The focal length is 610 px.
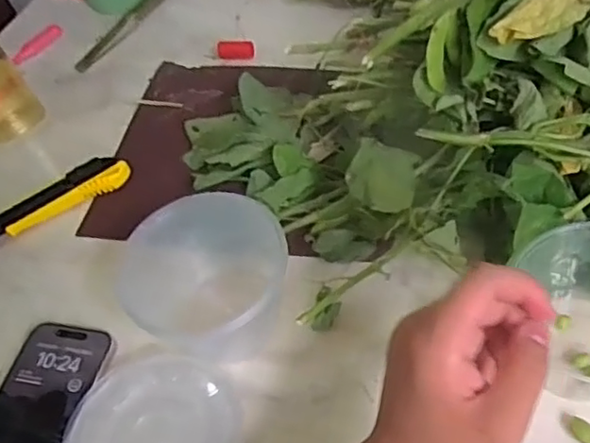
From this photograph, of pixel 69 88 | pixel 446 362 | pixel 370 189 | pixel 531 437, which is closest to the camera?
pixel 446 362

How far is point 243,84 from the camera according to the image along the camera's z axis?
577mm

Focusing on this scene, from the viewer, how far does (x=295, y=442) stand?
0.403 meters

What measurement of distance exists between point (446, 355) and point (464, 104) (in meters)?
0.209

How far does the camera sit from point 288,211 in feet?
1.643

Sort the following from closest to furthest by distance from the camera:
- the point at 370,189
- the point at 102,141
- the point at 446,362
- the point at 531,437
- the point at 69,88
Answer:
the point at 446,362 < the point at 531,437 < the point at 370,189 < the point at 102,141 < the point at 69,88

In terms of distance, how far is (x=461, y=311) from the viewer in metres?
0.257

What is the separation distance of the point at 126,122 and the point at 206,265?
23.2 cm

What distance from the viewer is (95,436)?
427mm

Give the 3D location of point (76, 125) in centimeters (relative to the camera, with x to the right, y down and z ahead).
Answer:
(-22.0, -9.5, 68.7)

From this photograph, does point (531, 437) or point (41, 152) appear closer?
point (531, 437)

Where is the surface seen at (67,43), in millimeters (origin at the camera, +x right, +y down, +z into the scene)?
(-255, -199, 779)

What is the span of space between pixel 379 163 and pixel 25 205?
0.348 meters

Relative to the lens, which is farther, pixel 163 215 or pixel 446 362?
pixel 163 215

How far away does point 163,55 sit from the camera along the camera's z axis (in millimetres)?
725

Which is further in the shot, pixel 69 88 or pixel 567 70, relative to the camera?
pixel 69 88

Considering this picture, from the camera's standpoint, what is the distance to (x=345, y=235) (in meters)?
0.485

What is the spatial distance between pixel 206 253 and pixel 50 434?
6.55 inches

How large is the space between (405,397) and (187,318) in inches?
10.14

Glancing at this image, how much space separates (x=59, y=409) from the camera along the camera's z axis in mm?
448

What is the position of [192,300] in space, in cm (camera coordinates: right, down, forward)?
(-7.8, 6.4, 48.9)

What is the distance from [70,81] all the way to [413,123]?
0.411 metres

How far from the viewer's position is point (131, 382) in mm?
447
